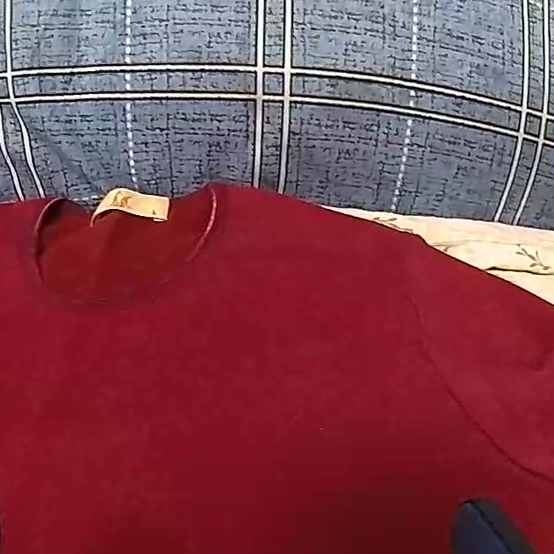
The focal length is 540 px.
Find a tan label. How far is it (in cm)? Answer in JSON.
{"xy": [129, 201], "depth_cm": 28.8}
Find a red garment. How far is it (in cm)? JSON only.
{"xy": [226, 423], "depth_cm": 18.9}
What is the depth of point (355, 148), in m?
0.282
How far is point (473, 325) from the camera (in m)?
0.218
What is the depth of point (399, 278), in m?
0.240
